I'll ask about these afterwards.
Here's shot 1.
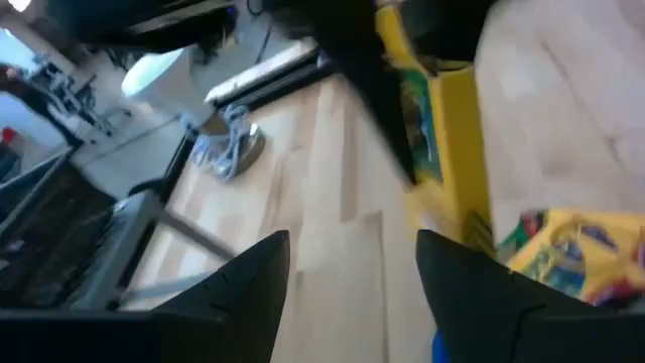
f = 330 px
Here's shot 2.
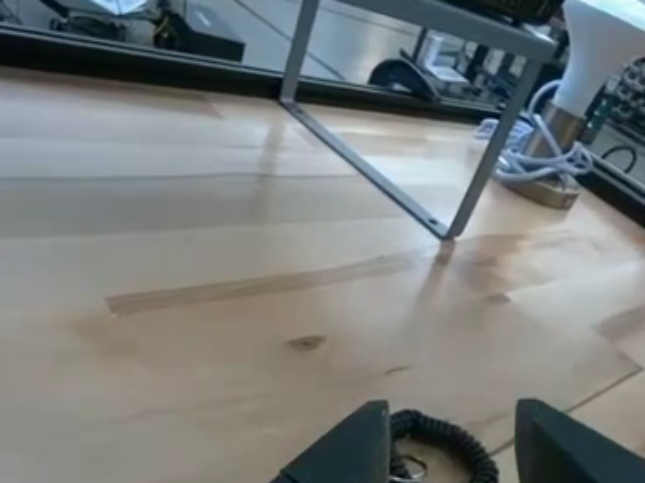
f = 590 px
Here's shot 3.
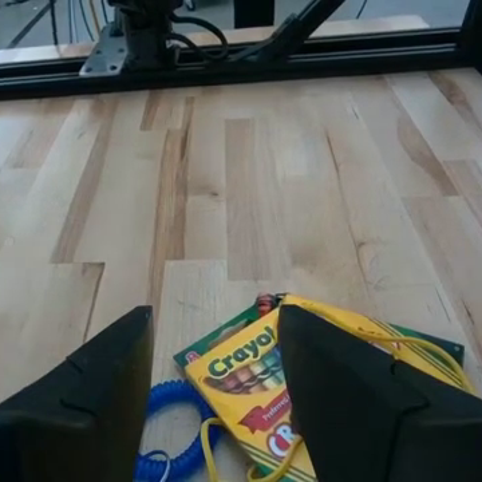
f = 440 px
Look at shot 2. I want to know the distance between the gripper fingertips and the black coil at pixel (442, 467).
Approximately 12.0 cm.

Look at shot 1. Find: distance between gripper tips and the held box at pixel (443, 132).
Approximately 4.7 cm.

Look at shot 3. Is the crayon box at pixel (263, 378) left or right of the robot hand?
Right.

